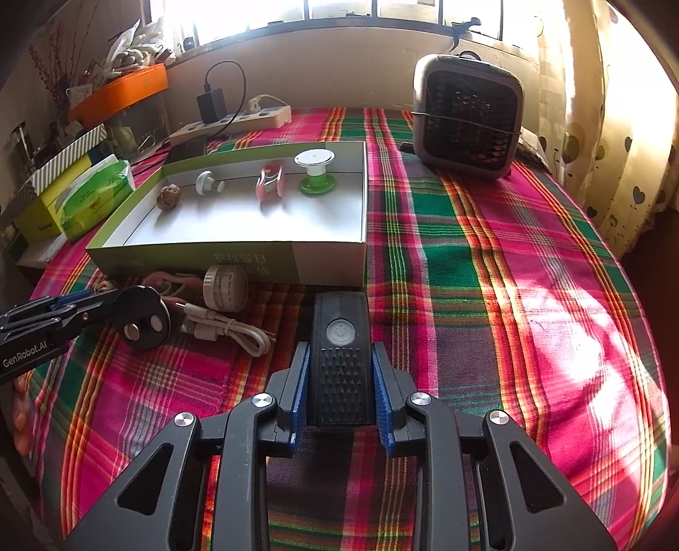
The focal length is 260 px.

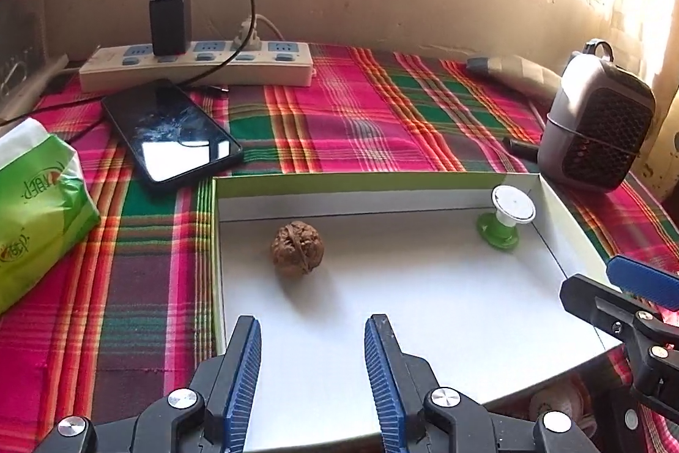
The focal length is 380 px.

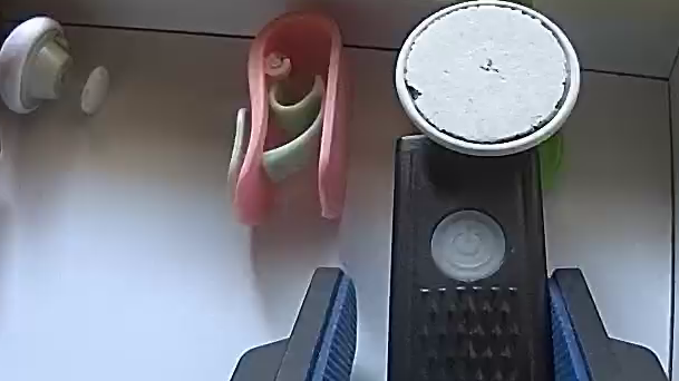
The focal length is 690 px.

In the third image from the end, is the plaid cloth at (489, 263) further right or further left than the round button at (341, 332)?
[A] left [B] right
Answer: [B]
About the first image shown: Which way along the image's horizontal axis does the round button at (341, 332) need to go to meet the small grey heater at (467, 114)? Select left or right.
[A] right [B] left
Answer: [A]
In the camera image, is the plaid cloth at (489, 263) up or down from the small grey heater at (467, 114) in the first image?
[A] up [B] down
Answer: [B]
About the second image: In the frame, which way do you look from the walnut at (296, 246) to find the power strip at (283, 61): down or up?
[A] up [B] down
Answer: [A]
